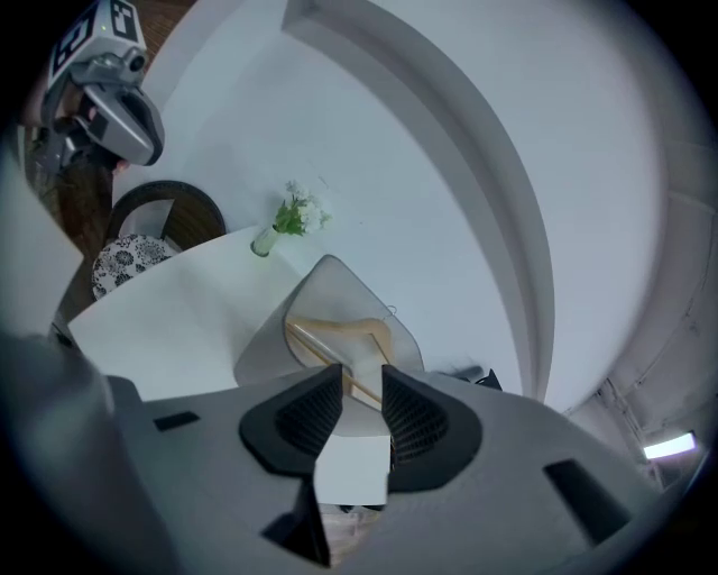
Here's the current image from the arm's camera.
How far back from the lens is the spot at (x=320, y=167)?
45.4 centimetres
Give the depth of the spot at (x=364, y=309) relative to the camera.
42.6 centimetres
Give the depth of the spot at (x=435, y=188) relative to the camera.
45.8 centimetres
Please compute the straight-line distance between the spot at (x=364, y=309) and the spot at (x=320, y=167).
44.4 centimetres
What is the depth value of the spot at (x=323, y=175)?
46.6 centimetres
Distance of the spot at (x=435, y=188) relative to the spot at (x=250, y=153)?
62.5 centimetres
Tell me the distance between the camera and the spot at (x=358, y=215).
52.0 centimetres
